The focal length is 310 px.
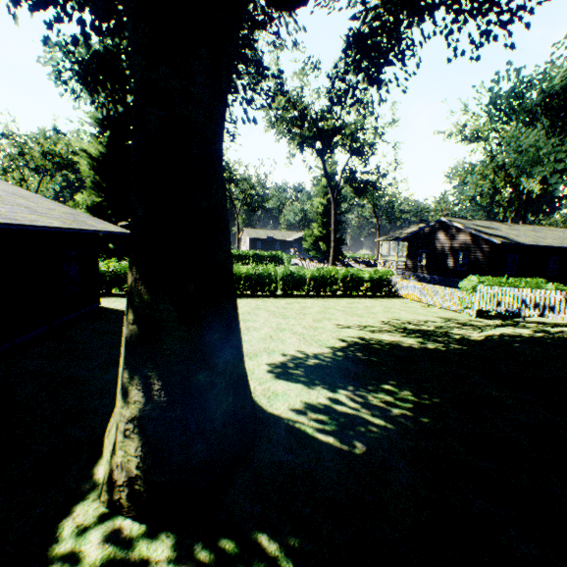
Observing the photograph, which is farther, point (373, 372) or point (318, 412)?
point (373, 372)

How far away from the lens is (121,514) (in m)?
3.79

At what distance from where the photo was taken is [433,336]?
42.9 ft

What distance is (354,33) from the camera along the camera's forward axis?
13.6 metres

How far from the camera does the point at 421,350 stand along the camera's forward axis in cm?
1116

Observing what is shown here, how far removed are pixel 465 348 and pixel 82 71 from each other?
16.1 meters

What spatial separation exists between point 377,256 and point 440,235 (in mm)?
43412

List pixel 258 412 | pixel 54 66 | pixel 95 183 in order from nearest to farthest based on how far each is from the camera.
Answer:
1. pixel 258 412
2. pixel 54 66
3. pixel 95 183

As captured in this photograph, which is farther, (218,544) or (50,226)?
(50,226)

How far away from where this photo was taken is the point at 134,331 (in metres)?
4.43

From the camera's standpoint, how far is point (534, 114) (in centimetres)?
2182

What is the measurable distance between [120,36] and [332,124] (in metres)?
23.0

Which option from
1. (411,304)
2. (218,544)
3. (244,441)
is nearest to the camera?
(218,544)

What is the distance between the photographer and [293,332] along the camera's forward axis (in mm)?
12485

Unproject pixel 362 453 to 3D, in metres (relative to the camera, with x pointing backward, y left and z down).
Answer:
(-5.33, -1.35, 2.91)

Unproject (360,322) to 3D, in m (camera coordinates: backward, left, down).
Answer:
(-14.86, -3.62, 1.84)

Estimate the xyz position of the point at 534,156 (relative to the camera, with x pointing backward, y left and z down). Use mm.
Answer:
(-26988, -20684, -10450)

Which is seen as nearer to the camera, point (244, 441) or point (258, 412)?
point (244, 441)

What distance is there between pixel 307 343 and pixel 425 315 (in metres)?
9.34

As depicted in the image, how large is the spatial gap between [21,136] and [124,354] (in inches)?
2363

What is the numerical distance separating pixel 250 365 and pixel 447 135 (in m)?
53.5

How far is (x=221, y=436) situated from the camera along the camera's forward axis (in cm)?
446

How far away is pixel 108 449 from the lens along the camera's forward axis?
4665 mm
